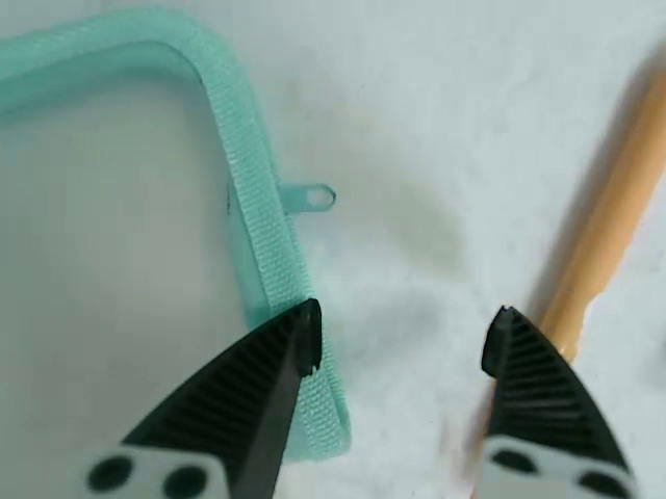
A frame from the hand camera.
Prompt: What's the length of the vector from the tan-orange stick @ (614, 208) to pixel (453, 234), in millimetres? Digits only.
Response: 47

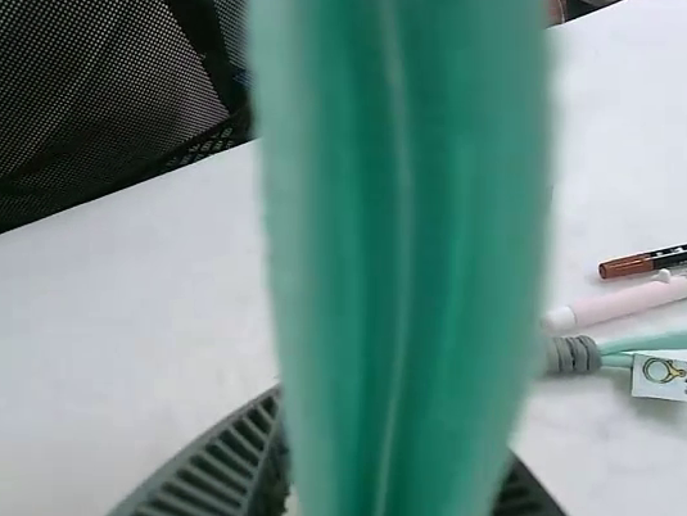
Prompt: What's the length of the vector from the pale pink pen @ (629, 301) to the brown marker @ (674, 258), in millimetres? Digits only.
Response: 43

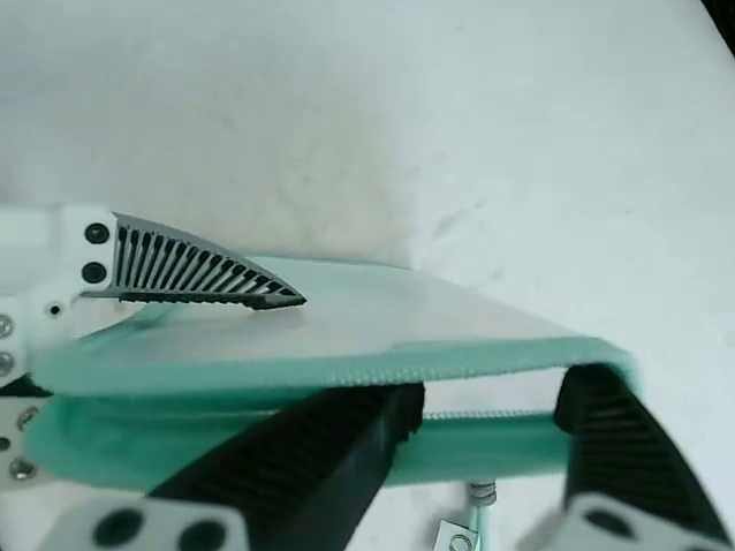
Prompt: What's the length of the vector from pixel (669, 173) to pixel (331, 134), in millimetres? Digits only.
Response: 199

